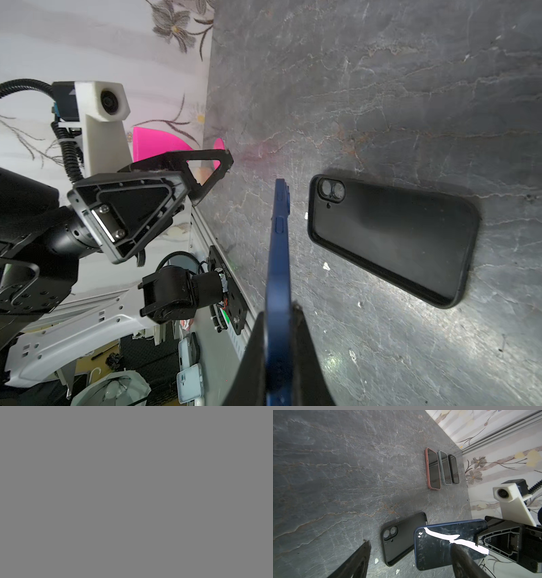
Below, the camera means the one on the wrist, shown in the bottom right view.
Question: How far left or right should I steer the arm to line up with the case at (399, 537), in cm? Digits only. Count right as positive.
Answer: -2.5

Question: How much more forward travel do the fingers need to be level with the phone at (440, 545), in cm? Digits only.
Answer: 4.7

Question: Would the hand remain short of the case at (399, 537) following a 5.6 cm forward move along its axis?
Answer: yes

Question: Sideways, where's the phone at (440, 545) compared to the fingertips, in cm? Digits only. Count right as positive.
Answer: 5.4

